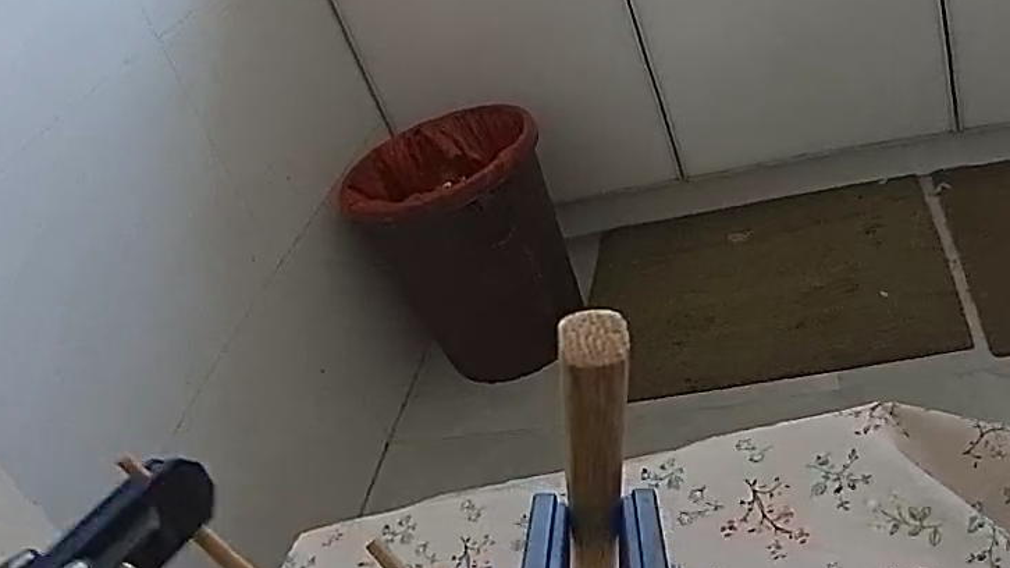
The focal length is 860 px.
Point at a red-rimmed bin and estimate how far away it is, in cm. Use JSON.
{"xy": [458, 213], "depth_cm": 96.8}
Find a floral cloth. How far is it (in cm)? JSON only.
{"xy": [875, 533], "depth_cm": 48.6}
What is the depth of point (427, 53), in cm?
114.1
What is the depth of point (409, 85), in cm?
118.0
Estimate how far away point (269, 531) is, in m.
0.862
